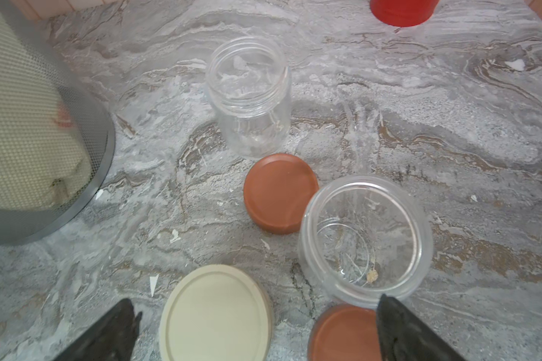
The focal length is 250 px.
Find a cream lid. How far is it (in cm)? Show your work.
Pixel: (215, 326)
Edges: (159, 331), (271, 331)
Size in the image = 271 - 159 = 112 px
Real size ≈ 8.1 cm
Distance = focal length × real size / size in the image = 250 × 8.1 / 112 = 18.1 cm
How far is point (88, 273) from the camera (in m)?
0.28
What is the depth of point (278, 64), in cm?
24.4
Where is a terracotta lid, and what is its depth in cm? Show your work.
Pixel: (280, 183)
Edges: (261, 227), (294, 156)
Size in the image = √((294 - 261)² + (227 - 156)²) = 78 px
Real size ≈ 8.5 cm
Distance = focal length × real size / size in the image = 250 × 8.5 / 78 = 27.2 cm
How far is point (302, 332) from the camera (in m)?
0.24
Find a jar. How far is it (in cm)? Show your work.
Pixel: (248, 68)
Edges: (215, 110), (290, 82)
Size in the image = √((290 - 215)² + (110 - 82)²) = 80 px
Real size ≈ 7.7 cm
Distance = focal length × real size / size in the image = 250 × 7.7 / 80 = 24.1 cm
